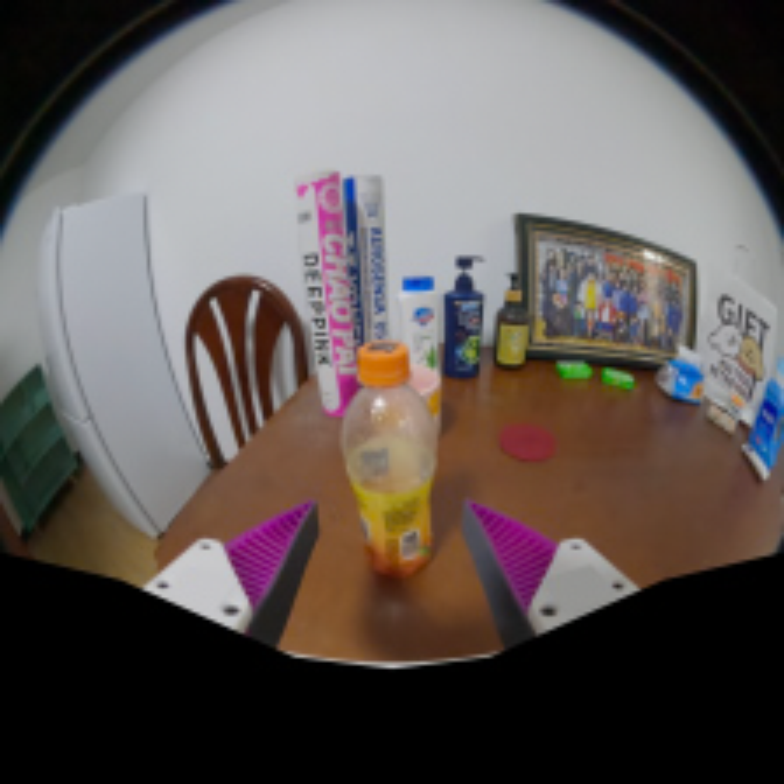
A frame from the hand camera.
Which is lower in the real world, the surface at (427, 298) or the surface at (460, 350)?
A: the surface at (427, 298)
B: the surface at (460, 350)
B
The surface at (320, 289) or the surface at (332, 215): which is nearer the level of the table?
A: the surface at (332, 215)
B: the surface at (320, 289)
B
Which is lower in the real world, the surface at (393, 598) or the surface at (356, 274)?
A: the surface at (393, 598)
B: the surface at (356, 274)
A
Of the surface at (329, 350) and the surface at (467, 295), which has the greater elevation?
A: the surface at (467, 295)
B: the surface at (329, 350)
A
